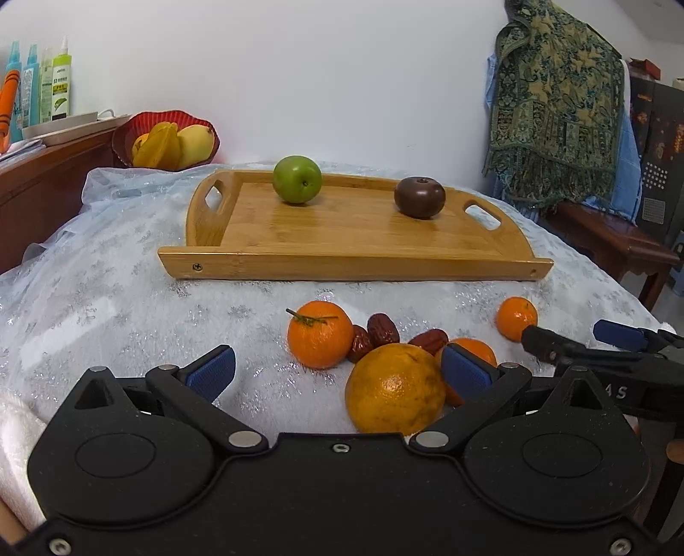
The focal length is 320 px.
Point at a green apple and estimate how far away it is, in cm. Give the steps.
Pixel: (297, 178)
Endpoints: (272, 180), (322, 180)
Size in the image = 322 − 272 = 50 px
Physical size ≈ 6.0 cm
Distance = focal length × physical size ÷ size in the image = 320 × 6.0 ÷ 50 = 38.4 cm
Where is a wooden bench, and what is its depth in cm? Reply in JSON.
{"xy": [611, 240], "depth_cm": 54.2}
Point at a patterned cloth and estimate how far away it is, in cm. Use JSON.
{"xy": [556, 103], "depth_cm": 67.5}
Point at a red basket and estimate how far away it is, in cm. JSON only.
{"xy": [165, 139], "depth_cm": 43.8}
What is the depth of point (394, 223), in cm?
37.3
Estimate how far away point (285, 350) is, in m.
0.198
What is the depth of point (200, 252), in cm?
22.5
